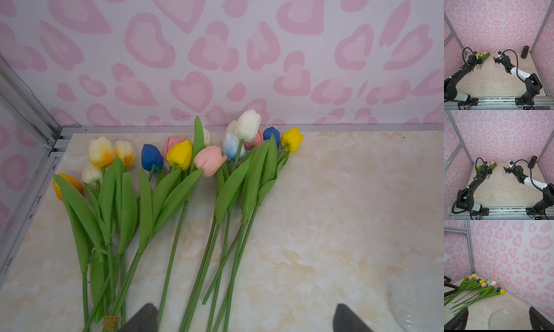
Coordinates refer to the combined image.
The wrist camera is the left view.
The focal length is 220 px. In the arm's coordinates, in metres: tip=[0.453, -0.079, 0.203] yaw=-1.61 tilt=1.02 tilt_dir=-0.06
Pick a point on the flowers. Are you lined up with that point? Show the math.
Flowers: at (182, 200)
Spot straight below the gripper: (236, 329)
Error right in the picture ≈ -0.078 m
Error up in the picture ≈ 0.147 m
Picture right, in the arm's axes = (cos(yaw), sin(yaw)) = (cos(-1.61), sin(-1.61)) = (-0.039, -0.999)
Picture up, in the arm's axes = (-sin(yaw), cos(yaw)) = (0.999, -0.039)
Move = error right × picture right + error up × picture up = -0.078 × (-0.039, -0.999) + 0.147 × (0.999, -0.039) = (0.150, 0.072) m
New position = tip + move = (0.453, -0.079) + (0.150, 0.072) = (0.603, -0.007) m
Distance to move = √(0.150² + 0.072²) = 0.166 m
Lined up (within 0.02 m)? 0.166 ≥ 0.02, so no
